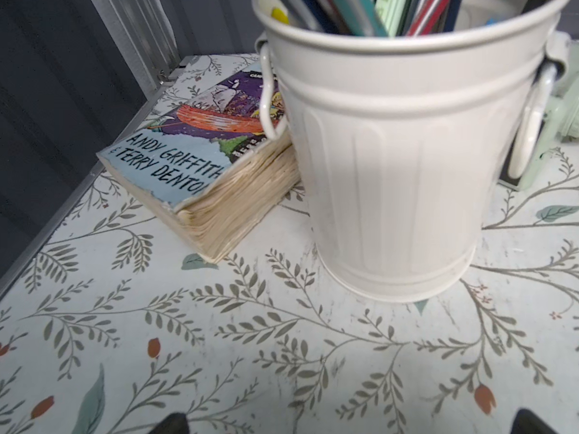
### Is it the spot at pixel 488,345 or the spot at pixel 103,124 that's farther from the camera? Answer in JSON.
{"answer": "spot at pixel 103,124"}

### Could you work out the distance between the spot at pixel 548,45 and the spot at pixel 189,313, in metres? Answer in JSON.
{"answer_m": 0.18}

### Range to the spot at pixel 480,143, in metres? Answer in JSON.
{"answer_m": 0.09}

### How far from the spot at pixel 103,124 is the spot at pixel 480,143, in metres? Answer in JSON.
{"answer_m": 0.39}

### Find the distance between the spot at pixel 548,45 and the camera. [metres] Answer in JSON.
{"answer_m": 0.09}

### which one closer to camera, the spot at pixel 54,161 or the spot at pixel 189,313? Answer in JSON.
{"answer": "spot at pixel 189,313"}

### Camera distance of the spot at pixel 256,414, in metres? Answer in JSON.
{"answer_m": 0.14}

